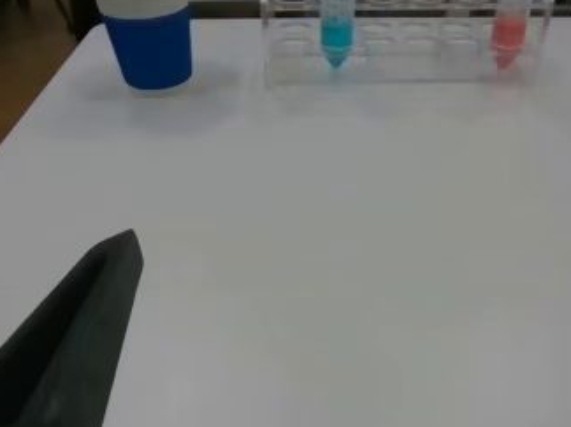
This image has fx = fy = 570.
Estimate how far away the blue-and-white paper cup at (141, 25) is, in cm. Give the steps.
Real span: about 6.3 cm
Endpoints: (105, 26), (188, 24)
Span in pixels = sqrt((188 - 105)^2 + (26 - 24)^2) = 83 px
Depth = focal length * real span / span in pixels = 570 * 6.3 / 83 = 43.3 cm
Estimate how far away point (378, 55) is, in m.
0.512
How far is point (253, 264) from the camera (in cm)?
33.0
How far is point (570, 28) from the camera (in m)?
0.592
